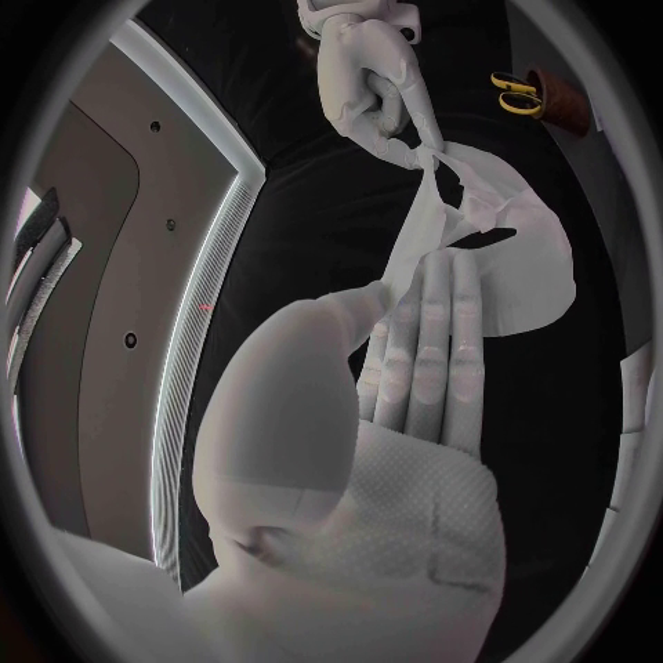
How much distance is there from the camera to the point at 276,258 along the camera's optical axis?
938 millimetres

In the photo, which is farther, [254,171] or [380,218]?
[254,171]

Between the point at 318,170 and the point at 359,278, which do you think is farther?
the point at 318,170

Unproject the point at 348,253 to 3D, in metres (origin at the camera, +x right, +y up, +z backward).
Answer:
(0.058, 0.247, -0.703)

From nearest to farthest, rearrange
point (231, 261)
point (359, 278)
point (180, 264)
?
point (359, 278)
point (180, 264)
point (231, 261)

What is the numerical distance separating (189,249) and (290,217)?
720 millimetres

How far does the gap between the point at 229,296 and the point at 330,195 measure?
0.787 m

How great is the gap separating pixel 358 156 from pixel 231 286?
3.318ft

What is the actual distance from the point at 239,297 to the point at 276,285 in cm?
32.2

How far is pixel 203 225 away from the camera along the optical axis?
1.050 metres

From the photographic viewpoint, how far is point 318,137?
1057mm

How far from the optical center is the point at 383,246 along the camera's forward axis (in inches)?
24.90

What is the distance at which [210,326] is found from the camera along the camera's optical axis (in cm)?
112.1

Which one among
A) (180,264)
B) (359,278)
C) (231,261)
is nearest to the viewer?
(359,278)

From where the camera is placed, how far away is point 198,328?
3.549 feet

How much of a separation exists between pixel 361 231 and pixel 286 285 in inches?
15.00

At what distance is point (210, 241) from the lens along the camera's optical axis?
3.678 ft

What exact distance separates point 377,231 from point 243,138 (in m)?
1.425

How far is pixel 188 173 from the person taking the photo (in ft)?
2.810

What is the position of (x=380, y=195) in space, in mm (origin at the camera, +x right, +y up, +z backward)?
(201, 471, -708)

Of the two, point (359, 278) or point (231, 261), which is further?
point (231, 261)

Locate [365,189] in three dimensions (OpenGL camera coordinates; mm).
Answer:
(146, 527, -762)

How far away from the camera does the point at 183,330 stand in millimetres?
999
